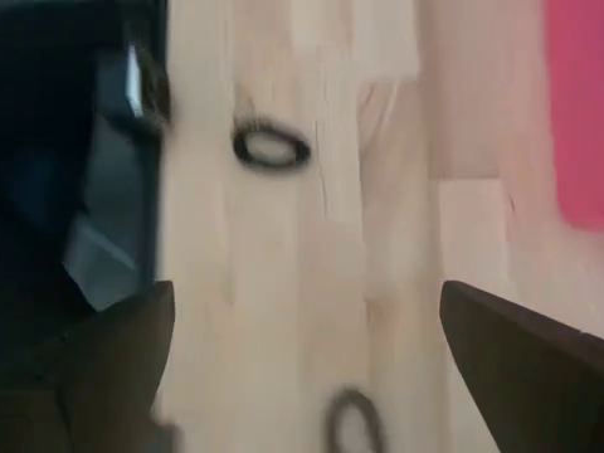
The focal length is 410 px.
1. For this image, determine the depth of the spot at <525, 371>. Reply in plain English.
7.9 centimeters, roughly.
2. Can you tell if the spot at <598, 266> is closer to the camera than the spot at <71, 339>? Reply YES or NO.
NO
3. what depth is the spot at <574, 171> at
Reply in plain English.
28.5 centimeters.
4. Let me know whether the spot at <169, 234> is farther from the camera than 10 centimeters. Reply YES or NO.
YES
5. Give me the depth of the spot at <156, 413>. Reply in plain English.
Roughly 29.0 centimeters.
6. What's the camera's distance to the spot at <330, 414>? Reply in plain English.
Roughly 28.0 centimeters from the viewpoint.
